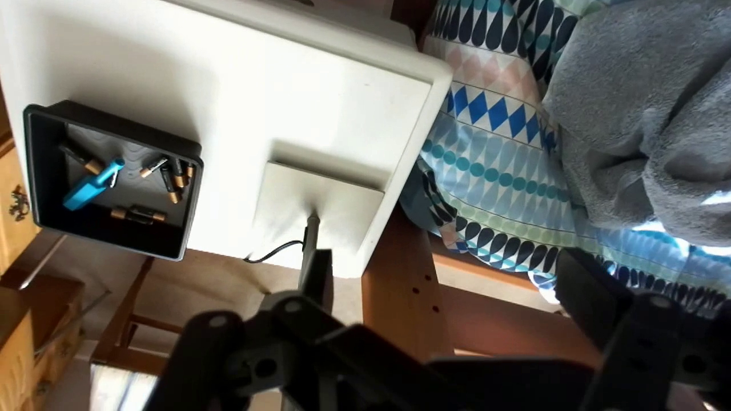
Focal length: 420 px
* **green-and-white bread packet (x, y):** Green-and-white bread packet not found.
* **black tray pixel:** (115, 228)
